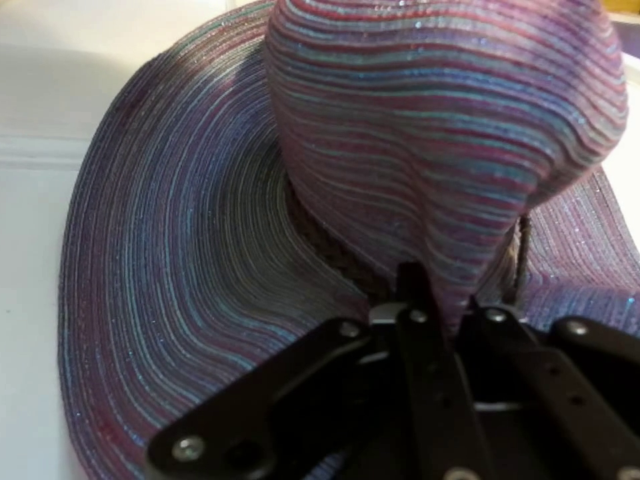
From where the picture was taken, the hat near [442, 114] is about 134 millimetres away.
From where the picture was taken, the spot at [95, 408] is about 175 millimetres away.
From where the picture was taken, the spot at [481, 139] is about 132 millimetres away.
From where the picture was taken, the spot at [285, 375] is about 103 millimetres away.
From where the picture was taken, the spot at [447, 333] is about 121 millimetres away.
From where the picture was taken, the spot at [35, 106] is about 346 millimetres away.
